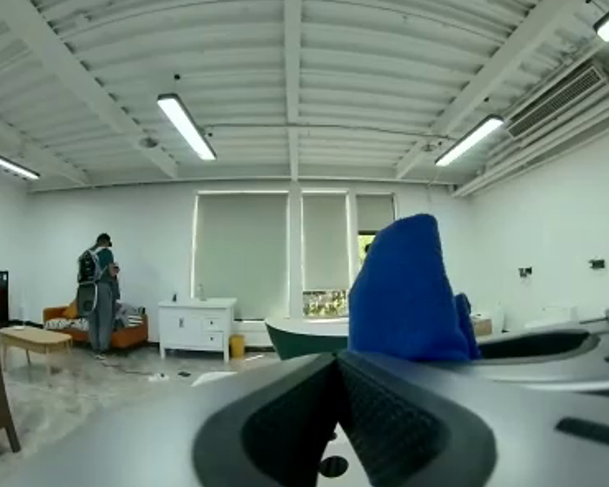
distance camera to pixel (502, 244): 332cm.
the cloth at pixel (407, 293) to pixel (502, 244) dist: 451cm.
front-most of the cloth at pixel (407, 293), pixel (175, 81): The cloth at pixel (407, 293).
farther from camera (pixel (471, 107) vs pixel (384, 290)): Pixel (471, 107).
